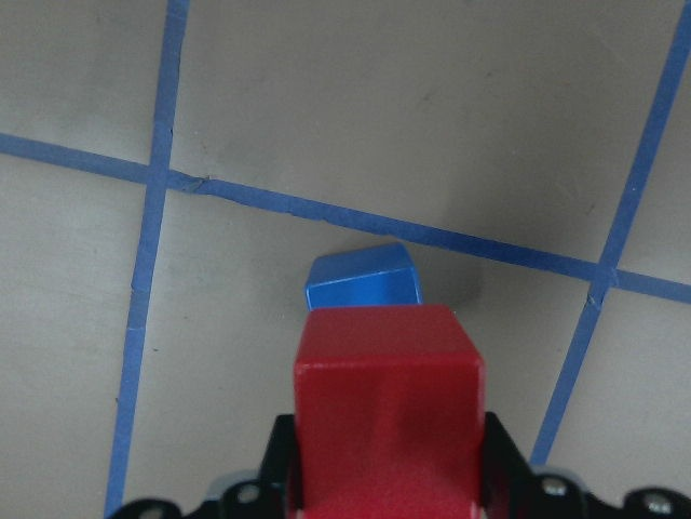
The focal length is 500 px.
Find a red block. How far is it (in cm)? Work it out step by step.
Position in the image: (390, 377)
Edges: (296, 411), (483, 411)
Size in the image = 483 − 296 = 187 px
Actual size ≈ 5.0 cm
Depth = focal length × actual size ÷ size in the image = 500 × 5.0 ÷ 187 = 13.4 cm
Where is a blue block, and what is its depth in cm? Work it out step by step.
Position in the image: (375, 276)
Edges: (308, 279), (416, 272)
Size in the image = √((416 − 308)² + (279 − 272)²) = 108 px
Actual size ≈ 4.9 cm
Depth = focal length × actual size ÷ size in the image = 500 × 4.9 ÷ 108 = 22.7 cm
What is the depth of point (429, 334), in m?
0.147
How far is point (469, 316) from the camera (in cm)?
27.1
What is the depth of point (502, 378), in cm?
27.9
